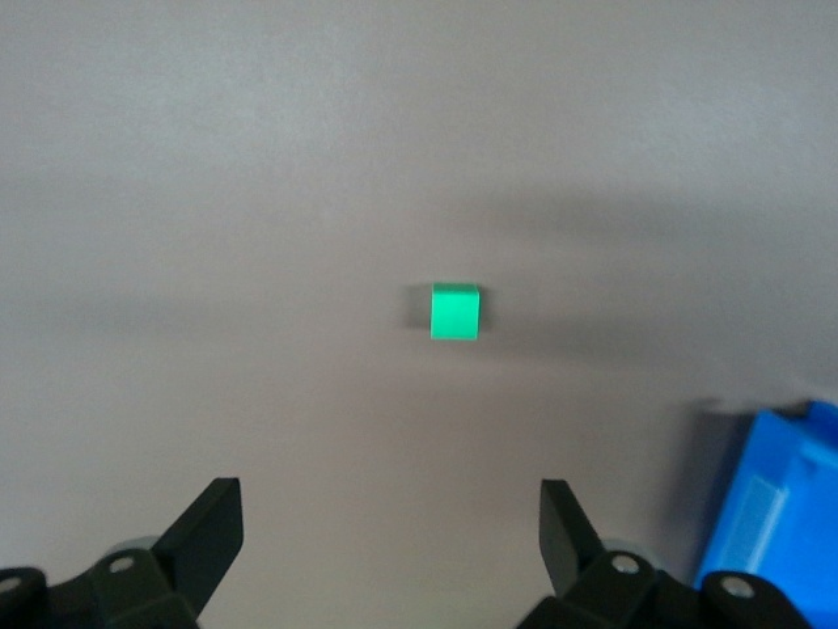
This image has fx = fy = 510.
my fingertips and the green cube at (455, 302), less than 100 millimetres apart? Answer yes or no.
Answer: No.
